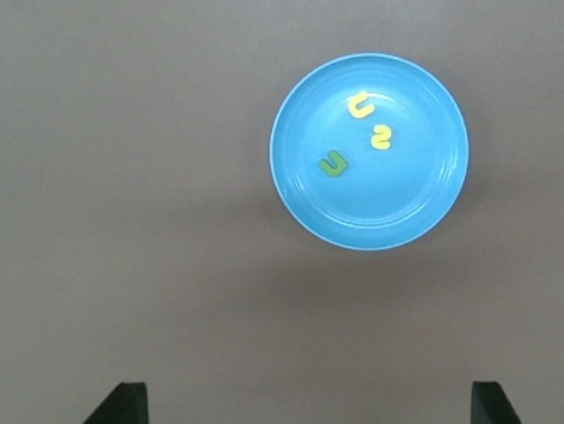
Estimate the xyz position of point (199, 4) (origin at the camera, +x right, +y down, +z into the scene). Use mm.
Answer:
(-81, -205, 547)

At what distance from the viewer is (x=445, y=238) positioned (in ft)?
1.874

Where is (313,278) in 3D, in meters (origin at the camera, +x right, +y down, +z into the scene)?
(0.036, 0.072, 0.600)

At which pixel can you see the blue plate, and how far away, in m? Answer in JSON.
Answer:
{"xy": [420, 202], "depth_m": 0.556}

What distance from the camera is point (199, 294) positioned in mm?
620

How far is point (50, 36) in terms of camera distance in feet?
1.877

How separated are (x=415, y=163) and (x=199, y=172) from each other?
0.740 feet

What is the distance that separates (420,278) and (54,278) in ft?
1.309

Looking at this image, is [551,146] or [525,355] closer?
[551,146]

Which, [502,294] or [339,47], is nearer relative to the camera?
[339,47]

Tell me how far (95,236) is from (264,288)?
189 mm

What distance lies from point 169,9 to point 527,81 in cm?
36.6

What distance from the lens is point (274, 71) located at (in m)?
0.553

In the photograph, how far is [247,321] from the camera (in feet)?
2.036

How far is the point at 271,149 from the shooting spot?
1.786 feet

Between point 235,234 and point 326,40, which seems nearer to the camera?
point 326,40

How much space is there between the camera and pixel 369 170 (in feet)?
1.830

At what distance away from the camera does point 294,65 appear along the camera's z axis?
54.9 cm
